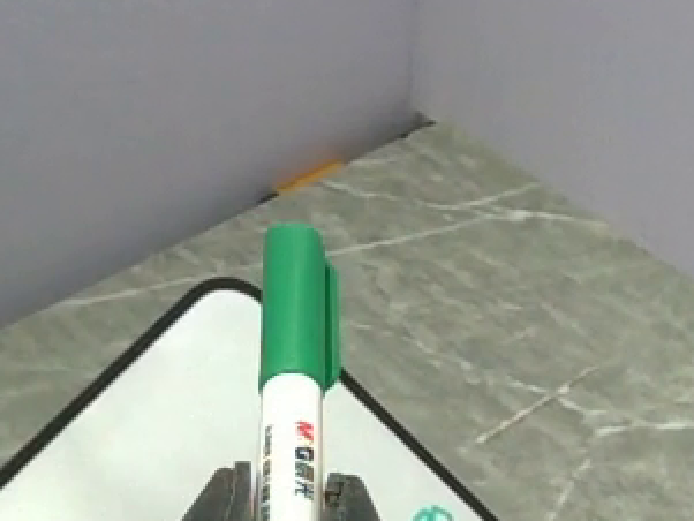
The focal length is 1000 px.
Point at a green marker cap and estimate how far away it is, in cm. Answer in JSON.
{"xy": [296, 289], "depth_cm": 17.6}
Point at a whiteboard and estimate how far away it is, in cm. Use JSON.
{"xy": [93, 492], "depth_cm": 38.2}
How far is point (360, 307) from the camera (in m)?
0.71
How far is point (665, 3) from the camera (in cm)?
63.6
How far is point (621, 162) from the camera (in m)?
0.73
